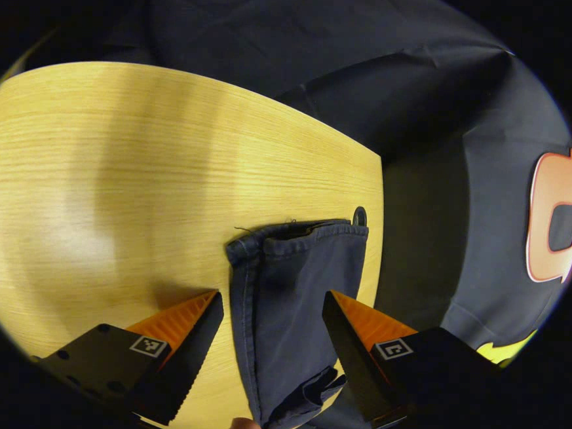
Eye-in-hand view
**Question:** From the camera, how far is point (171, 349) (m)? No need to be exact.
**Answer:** Estimated at 0.06 m.

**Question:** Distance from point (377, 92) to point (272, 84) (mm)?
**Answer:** About 248 mm, straight-line.

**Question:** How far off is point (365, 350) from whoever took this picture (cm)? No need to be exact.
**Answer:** About 7 cm from the camera.

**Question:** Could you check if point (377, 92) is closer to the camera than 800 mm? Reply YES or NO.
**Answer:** YES

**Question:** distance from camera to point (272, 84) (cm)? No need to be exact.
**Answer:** I'd say 42 cm.

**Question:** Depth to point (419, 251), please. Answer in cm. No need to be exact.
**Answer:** The camera is 33 cm from point (419, 251).

